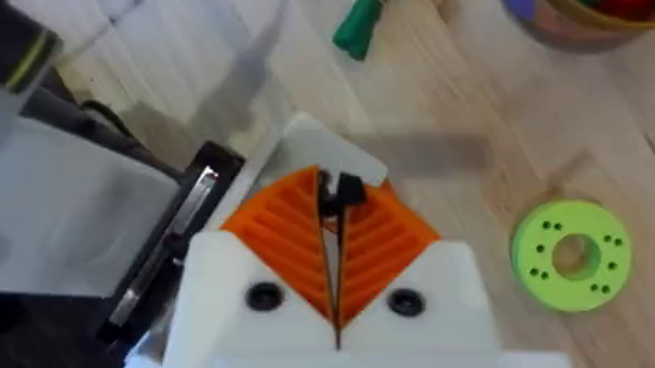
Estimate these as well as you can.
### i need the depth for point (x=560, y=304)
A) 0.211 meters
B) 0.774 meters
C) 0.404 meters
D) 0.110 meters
C)

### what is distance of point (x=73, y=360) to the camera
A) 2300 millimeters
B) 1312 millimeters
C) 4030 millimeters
B)

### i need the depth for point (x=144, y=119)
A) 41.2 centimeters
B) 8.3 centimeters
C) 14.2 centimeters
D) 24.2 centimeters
A)

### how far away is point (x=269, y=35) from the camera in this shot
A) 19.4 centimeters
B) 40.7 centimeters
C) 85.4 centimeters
B)

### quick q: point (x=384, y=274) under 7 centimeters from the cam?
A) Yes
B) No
B)

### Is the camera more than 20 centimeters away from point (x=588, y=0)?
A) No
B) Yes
B)

